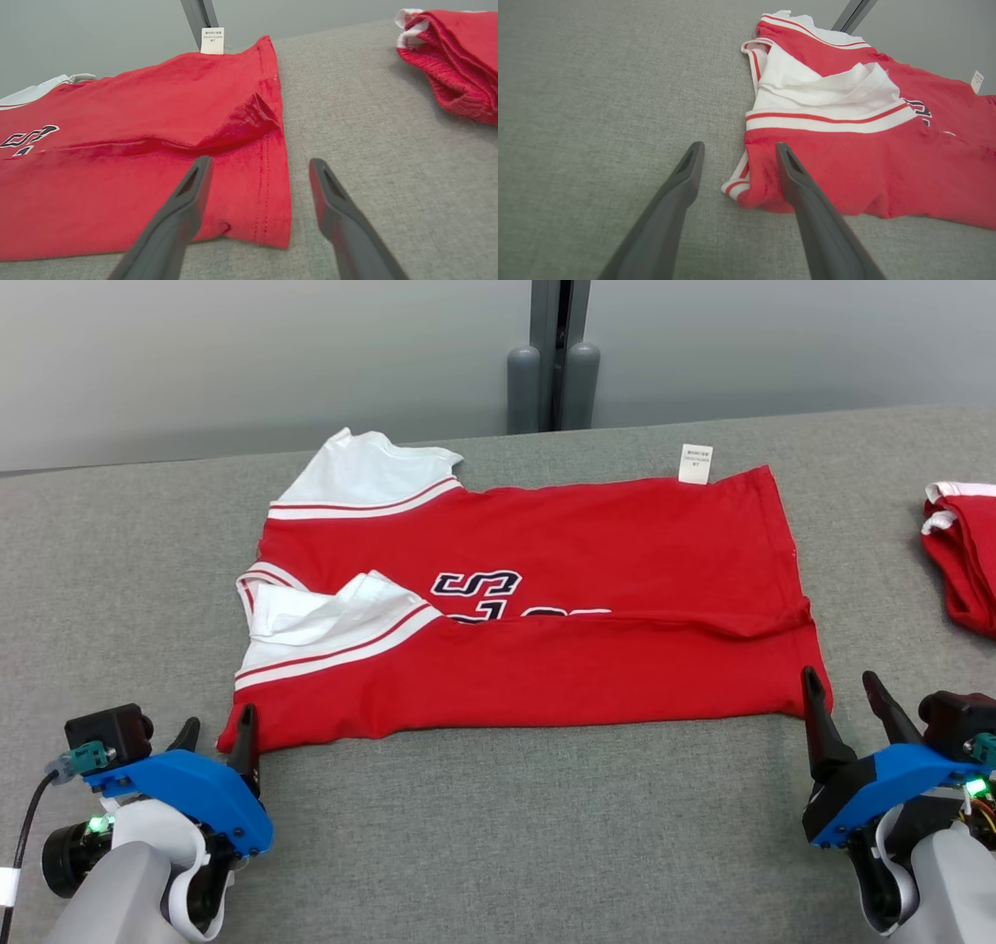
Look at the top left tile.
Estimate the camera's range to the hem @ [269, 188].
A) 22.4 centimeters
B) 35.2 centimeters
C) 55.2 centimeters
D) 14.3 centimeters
D) 14.3 centimeters
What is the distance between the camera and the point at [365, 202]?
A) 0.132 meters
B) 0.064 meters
A) 0.132 meters
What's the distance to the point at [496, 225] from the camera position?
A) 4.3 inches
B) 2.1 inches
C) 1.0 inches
A) 4.3 inches
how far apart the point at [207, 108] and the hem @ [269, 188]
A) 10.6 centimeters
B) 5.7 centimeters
A) 10.6 centimeters
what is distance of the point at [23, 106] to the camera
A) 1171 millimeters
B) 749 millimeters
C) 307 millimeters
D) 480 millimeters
C) 307 millimeters
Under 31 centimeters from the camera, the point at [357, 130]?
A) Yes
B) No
A) Yes
